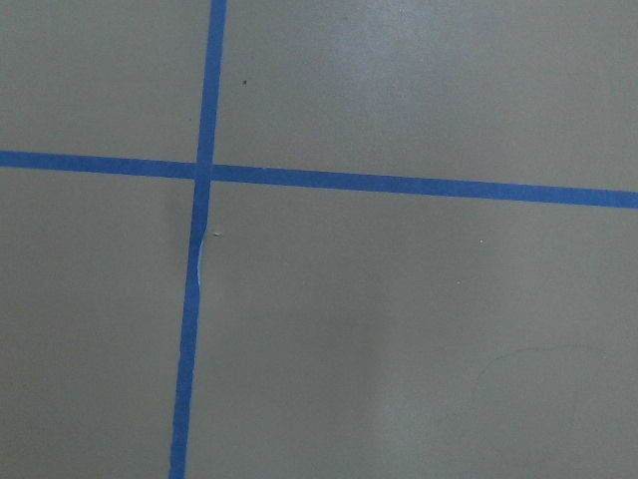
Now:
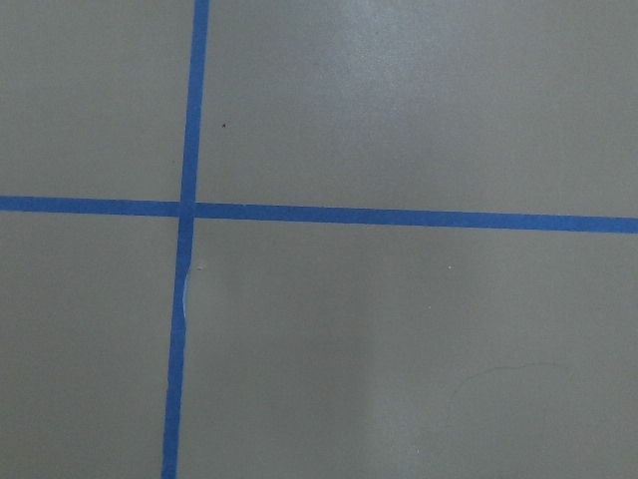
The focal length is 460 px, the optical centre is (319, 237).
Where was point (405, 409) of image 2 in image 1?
[428, 389]
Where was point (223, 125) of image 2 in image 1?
[244, 82]
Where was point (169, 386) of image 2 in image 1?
[181, 357]
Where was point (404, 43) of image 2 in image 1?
out of view
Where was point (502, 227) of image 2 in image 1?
[539, 200]
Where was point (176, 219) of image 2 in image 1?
[192, 181]
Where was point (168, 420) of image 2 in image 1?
[180, 392]
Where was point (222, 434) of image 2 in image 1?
[236, 408]
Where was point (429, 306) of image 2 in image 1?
[457, 282]
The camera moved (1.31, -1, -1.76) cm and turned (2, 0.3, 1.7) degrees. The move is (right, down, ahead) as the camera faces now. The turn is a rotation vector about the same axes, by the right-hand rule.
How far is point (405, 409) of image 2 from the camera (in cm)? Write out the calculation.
Same point in image 1: (428, 389)
Lens distortion: small
Without the rotation = (428, 389) rotated by (-2, -0.3, -1.7) degrees = (432, 403)
Parallax in x = 432 - 405 = 27 px
Pixels from centre = 432 - 319 = 113 px
Depth = (focal length * move right - pixels from centre * move ahead) / parallax = (460 * 1.31 - 113 * (-1.76)) / 27 = (602.6 - (-198.88)) / 27 = 801.48 / 27 = 29.7 cm
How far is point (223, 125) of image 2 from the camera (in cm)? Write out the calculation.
Same point in image 1: (244, 82)
Lens distortion: small
Without the rotation = (244, 82) rotated by (-2, -0.3, -1.7) degrees = (238, 102)
Parallax in y = 102 - 125 = -23 px
Pixels from centre = 102 - 237 = -135 px
Depth = (focal length * move down - pixels from centre * move ahead) / parallax = (460 * (-1) - (-135) * (-1.76)) / (-23) = (-460 - 237.6) / (-23) = -697.6 / (-23) = 30.3 cm
